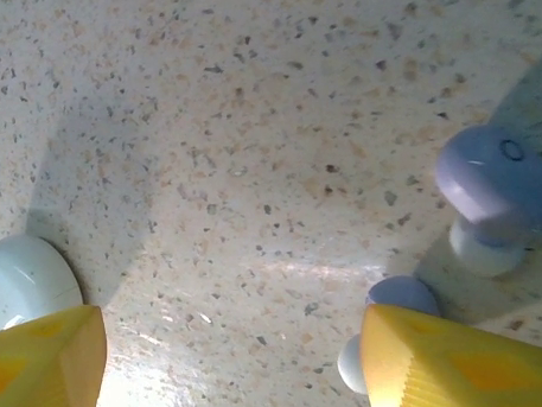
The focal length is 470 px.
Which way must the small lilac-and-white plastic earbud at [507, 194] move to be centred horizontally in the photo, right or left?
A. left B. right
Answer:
A
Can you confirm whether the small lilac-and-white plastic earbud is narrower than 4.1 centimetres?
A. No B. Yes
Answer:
B
